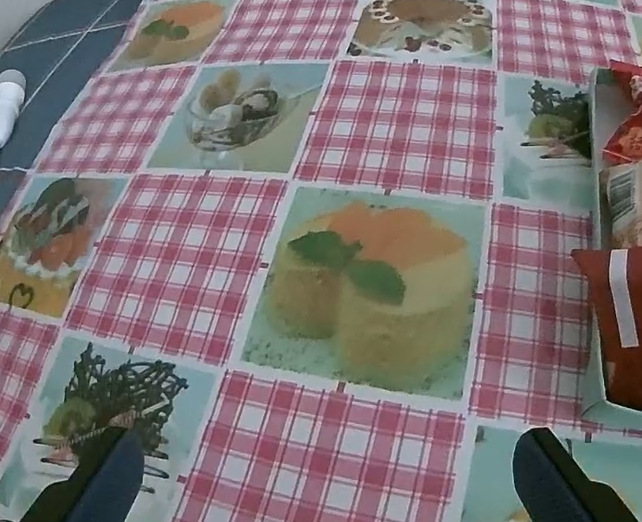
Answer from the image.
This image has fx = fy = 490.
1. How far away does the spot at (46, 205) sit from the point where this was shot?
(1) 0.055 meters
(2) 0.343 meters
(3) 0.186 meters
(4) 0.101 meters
2
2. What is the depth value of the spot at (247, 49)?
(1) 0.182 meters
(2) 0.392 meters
2
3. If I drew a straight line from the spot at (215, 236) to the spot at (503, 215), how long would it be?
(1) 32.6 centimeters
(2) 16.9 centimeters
2
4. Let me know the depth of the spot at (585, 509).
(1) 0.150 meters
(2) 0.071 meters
2
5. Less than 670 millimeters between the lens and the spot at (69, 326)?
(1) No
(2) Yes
2
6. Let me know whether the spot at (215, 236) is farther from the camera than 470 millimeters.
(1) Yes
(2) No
2
